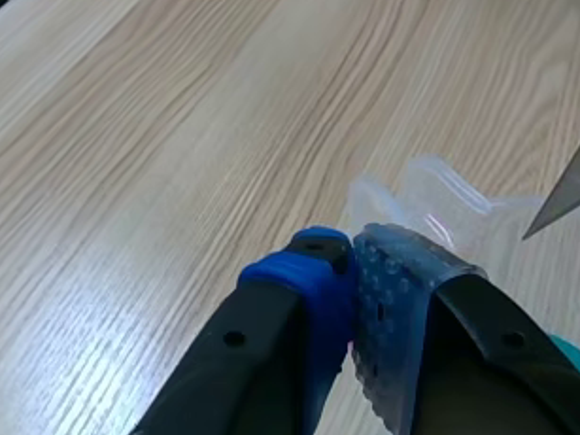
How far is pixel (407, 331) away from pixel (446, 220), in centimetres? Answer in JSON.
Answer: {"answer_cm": 14.9}
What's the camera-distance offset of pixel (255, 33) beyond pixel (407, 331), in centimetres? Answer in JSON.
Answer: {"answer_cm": 34.2}
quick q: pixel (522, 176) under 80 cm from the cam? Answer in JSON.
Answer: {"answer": true}
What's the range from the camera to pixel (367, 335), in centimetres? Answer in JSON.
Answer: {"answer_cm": 10.3}
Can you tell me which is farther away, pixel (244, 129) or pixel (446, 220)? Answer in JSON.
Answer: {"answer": "pixel (244, 129)"}
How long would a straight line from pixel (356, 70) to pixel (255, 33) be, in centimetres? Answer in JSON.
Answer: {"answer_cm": 6.7}
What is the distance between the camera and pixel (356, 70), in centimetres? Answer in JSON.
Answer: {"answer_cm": 41.0}
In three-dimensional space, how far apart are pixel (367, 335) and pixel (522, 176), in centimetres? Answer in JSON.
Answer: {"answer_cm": 27.3}
